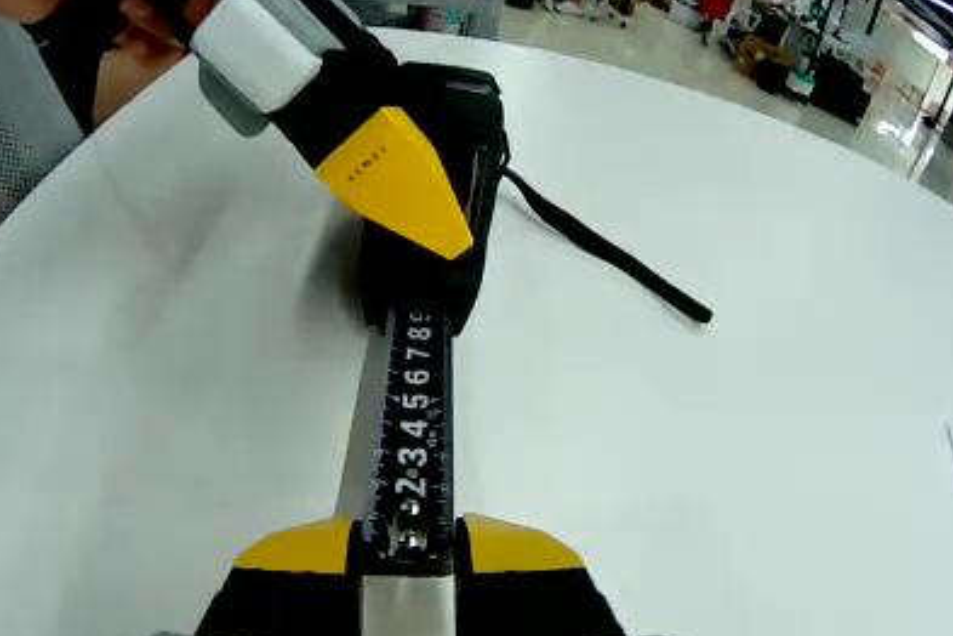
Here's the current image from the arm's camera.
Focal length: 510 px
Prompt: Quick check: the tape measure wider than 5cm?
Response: No.

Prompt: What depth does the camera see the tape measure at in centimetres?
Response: 11.4cm.

